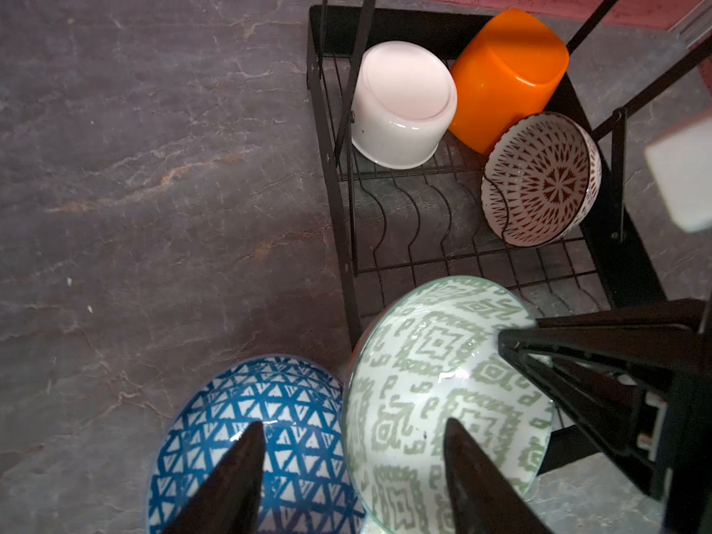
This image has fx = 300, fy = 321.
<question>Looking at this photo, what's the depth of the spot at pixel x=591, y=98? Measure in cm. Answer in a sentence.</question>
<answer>The depth of the spot at pixel x=591, y=98 is 44 cm.</answer>
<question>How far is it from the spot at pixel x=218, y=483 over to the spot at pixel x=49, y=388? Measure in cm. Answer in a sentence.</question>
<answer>The real-world distance between the spot at pixel x=218, y=483 and the spot at pixel x=49, y=388 is approximately 26 cm.</answer>
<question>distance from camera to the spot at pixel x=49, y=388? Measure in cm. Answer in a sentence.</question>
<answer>The spot at pixel x=49, y=388 lies at roughly 23 cm from the camera.</answer>
